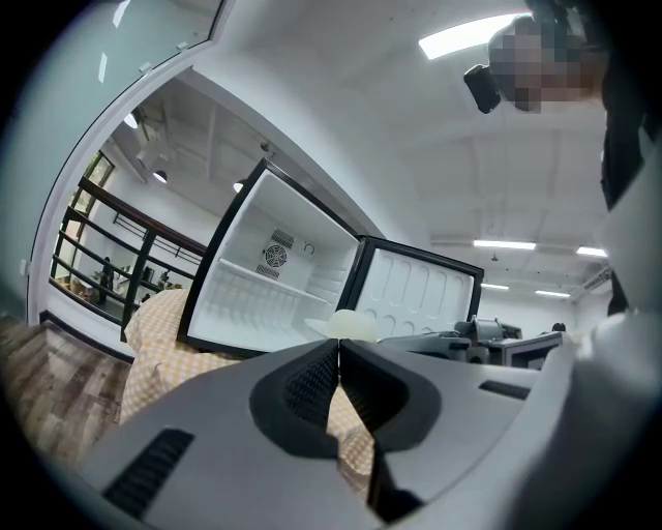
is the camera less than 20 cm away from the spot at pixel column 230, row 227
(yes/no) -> no
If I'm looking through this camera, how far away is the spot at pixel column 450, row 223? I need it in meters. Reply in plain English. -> The spot at pixel column 450, row 223 is at a depth of 3.211 m.
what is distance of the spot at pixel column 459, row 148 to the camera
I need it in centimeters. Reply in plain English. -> The camera sees the spot at pixel column 459, row 148 at a depth of 168.9 cm.
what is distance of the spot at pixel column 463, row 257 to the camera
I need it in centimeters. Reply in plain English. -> The spot at pixel column 463, row 257 is at a depth of 398.7 cm.
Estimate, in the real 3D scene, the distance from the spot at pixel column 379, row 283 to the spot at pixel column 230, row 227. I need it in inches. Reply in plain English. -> From the spot at pixel column 379, row 283 to the spot at pixel column 230, row 227 it is 16.9 in.
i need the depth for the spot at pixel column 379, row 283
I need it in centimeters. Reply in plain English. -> The spot at pixel column 379, row 283 appears at a camera distance of 47.6 cm.
